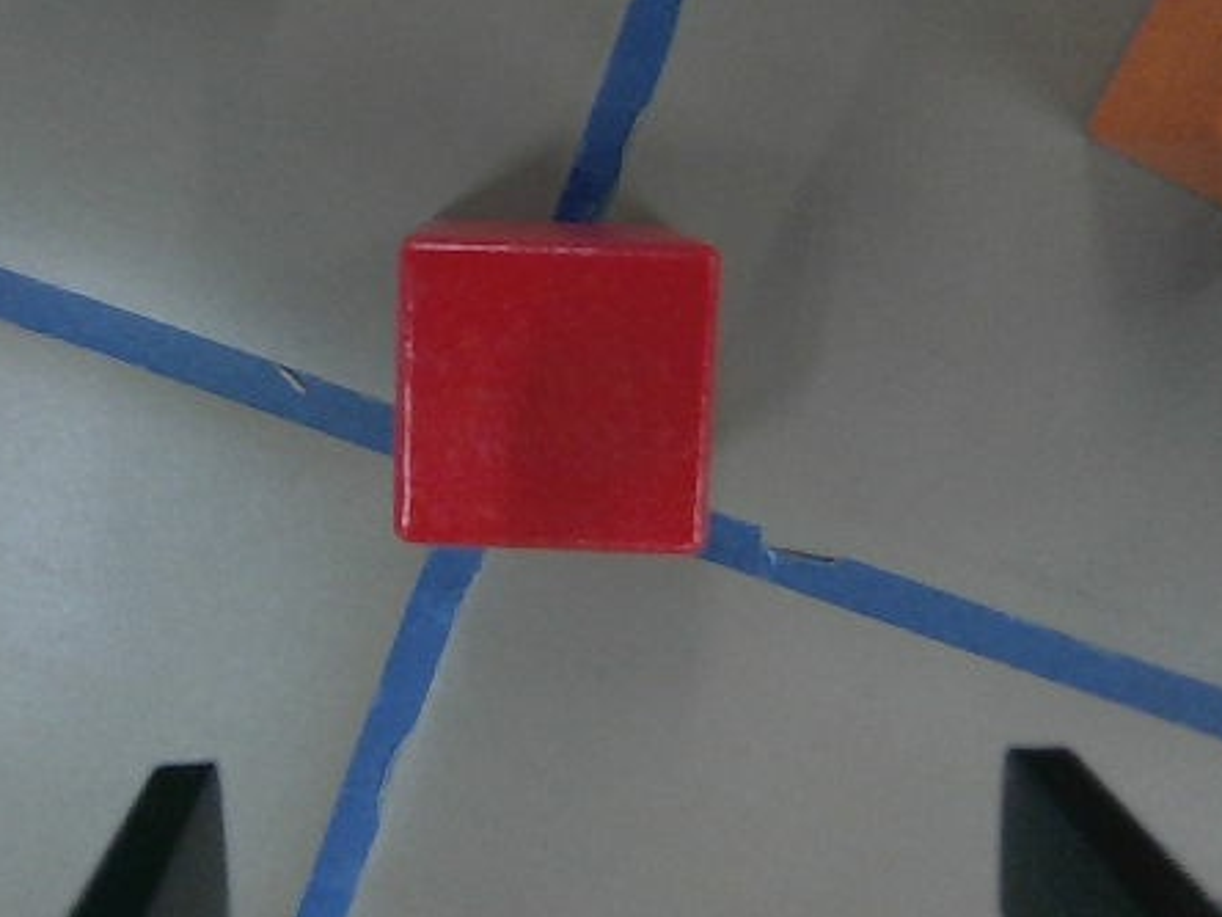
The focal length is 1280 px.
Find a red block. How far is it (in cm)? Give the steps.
Pixel: (554, 342)
Opposite edges: (548, 545), (562, 226)
Span in the image = sqrt((562 - 548)^2 + (545 - 226)^2) = 319 px
Real span: about 5.0 cm
Distance = focal length * real span / span in the image = 1280 * 5.0 / 319 = 20.1 cm
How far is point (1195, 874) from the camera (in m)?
0.26
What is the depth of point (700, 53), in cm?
23.9
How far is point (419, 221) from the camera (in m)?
0.24
